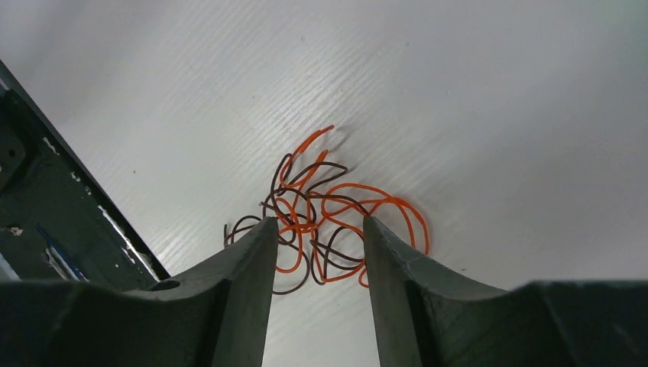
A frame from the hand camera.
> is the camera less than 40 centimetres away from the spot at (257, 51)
Yep.
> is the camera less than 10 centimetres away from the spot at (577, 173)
Nope.
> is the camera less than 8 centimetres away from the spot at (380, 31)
Nope.
